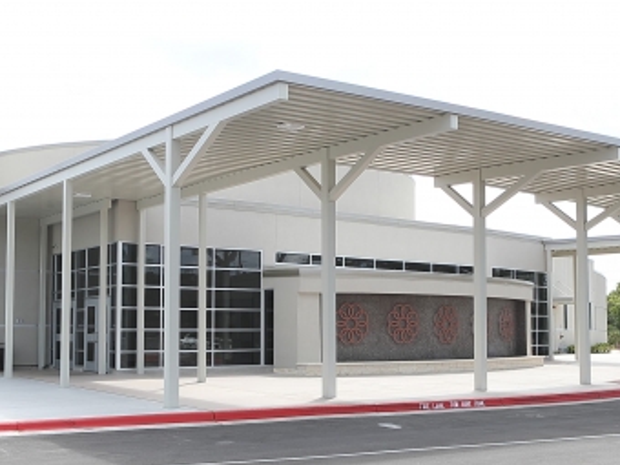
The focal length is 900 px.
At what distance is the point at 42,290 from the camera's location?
31008 millimetres

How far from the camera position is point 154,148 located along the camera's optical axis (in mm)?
19519

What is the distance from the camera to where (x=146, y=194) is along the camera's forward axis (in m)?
26.4

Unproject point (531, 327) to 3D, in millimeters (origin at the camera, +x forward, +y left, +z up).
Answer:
(38282, -9421, -4037)

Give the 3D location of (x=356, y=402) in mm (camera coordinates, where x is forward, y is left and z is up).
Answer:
(17684, -915, -3343)

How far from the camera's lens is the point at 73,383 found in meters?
22.8

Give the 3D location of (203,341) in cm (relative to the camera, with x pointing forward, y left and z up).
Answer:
(2328, 276, -283)

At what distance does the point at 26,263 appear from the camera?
3128 centimetres

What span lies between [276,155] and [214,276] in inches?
347

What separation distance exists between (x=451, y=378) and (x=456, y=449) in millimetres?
13711

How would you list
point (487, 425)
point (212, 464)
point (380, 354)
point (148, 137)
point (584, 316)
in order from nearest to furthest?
1. point (212, 464)
2. point (487, 425)
3. point (148, 137)
4. point (584, 316)
5. point (380, 354)

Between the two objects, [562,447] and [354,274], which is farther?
[354,274]

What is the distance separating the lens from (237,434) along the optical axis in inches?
542

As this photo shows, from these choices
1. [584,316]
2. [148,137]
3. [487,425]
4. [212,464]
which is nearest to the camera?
[212,464]

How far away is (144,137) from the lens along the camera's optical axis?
18.6 metres

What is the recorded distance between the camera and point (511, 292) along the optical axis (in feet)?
107

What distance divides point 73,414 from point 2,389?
22.5 ft

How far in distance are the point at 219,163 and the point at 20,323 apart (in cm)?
1326

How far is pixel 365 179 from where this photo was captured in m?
42.9

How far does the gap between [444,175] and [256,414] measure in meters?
9.74

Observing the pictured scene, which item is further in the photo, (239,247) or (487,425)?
(239,247)

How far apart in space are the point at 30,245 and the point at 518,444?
893 inches
